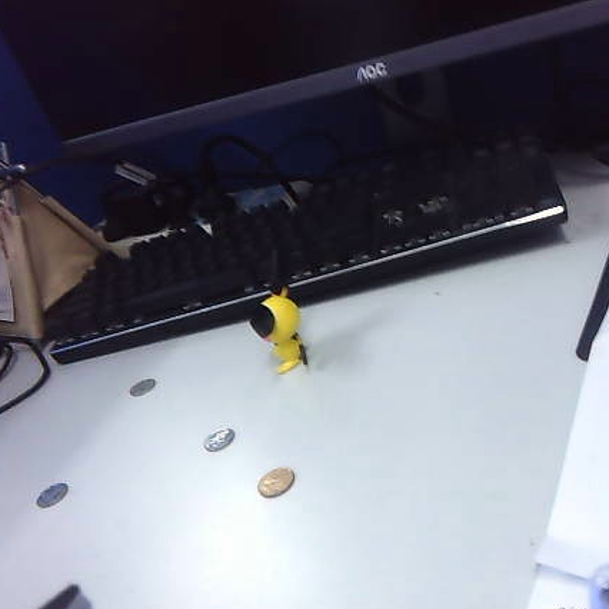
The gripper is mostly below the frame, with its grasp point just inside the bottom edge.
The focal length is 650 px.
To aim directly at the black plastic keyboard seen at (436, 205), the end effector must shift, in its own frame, down.
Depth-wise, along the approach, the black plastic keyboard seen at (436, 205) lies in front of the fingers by 41.2 centimetres.
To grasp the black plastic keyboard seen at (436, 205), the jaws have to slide right.
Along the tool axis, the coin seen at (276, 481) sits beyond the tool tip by 19.1 centimetres.
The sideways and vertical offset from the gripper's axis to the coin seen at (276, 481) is 6.1 centimetres to the left and 16.3 centimetres down.
